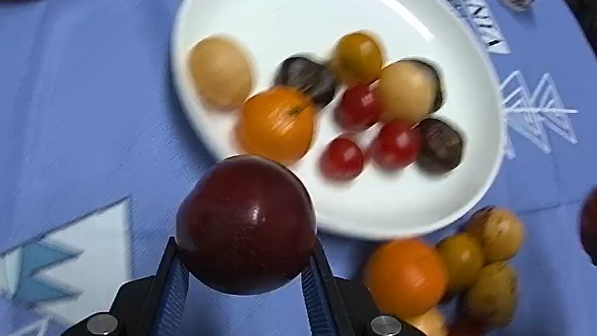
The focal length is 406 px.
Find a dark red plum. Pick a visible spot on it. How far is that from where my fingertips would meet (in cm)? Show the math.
Where the fingertips would meet: pixel (245, 252), depth ≈ 13.1 cm
Dark red plum: pixel (247, 225), depth ≈ 9.7 cm
Ahead = object depth − fingertip depth = 9.7 − 13.1 = -3.4 cm
Right of the fingertips ≈ 0.1 cm
Down from the fingertips ≈ -1.6 cm
Straight-line distance = √(ahead² + right² + down²) = √((-3.4)² + 0.1² + (-1.6)²) = 3.8 cm
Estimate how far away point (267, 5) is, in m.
0.315
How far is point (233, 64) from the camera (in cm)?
23.9
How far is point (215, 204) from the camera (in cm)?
9.9
